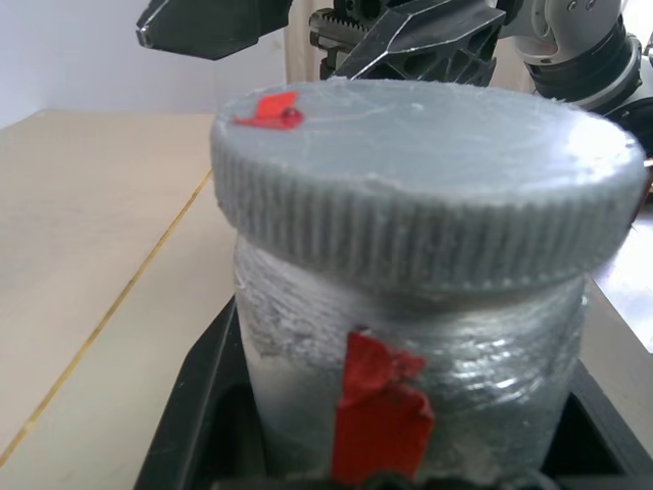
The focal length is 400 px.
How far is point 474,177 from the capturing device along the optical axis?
0.054 meters

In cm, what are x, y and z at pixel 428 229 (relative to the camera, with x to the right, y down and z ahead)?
(1.3, -0.2, 5.2)

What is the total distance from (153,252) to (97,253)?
5.2 centimetres

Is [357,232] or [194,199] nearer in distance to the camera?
[357,232]

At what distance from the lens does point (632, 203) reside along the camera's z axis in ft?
0.188

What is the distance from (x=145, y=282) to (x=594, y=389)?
33.4 centimetres

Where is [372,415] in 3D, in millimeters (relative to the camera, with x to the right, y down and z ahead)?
(7, 25, 60)

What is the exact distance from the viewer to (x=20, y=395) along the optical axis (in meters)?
0.247

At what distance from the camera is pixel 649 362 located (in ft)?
0.885

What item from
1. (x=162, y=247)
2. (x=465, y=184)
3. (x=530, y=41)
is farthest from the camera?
(x=162, y=247)

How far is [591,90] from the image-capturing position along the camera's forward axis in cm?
24.6

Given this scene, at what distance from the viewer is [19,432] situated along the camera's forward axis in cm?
22.8

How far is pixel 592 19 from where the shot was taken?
215mm

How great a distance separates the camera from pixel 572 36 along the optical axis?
0.221 meters

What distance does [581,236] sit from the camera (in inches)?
2.11

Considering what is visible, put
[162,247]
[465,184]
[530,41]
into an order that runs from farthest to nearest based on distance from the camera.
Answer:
[162,247]
[530,41]
[465,184]

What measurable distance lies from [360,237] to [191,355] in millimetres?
35

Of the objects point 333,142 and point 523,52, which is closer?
point 333,142

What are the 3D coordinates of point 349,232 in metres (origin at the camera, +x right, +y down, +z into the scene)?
(0.003, -0.002, 0.053)

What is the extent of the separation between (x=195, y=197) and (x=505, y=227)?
1.451 ft

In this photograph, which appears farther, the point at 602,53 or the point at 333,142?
the point at 602,53

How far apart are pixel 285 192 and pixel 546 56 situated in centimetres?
25.1

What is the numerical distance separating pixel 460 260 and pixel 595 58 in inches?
10.02
